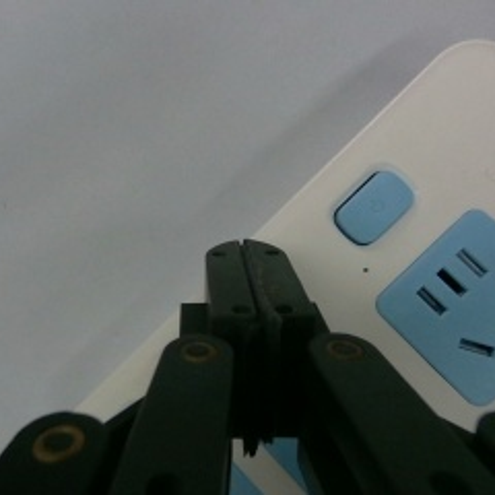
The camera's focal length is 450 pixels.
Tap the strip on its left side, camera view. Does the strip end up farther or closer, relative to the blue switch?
farther

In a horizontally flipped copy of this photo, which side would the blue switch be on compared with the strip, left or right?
right

